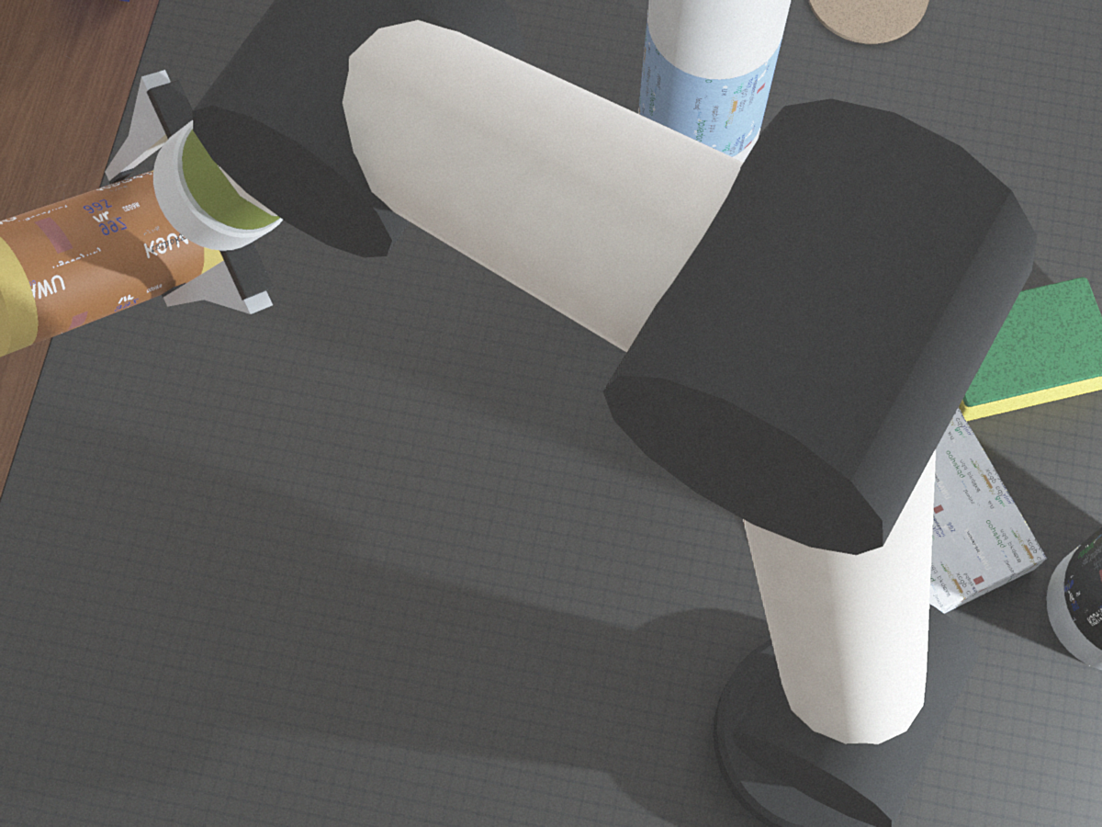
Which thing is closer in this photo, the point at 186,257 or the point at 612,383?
the point at 612,383

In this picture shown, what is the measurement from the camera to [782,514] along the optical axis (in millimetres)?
530

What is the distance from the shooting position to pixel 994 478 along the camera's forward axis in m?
1.09

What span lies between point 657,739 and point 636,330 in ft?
1.90

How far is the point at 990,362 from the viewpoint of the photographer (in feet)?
3.65

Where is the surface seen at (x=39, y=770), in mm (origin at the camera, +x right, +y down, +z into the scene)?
(-329, 230, 1065)

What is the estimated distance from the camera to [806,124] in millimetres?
512

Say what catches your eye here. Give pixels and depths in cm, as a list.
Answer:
- bottle (89,261): 83.7 cm

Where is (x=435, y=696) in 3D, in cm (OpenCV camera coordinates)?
(-7.5, 18.5, 108.0)

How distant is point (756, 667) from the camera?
3.444ft

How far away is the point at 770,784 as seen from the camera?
40.41 inches

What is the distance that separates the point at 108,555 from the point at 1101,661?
0.66 m

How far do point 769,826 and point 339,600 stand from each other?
315 millimetres

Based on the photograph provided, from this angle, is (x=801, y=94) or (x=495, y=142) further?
(x=801, y=94)

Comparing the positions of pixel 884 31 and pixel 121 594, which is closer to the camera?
pixel 121 594

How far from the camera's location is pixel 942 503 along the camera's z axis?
1.09 meters

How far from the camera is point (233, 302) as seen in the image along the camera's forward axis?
0.83 m

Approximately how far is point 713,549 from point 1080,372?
10.75 inches
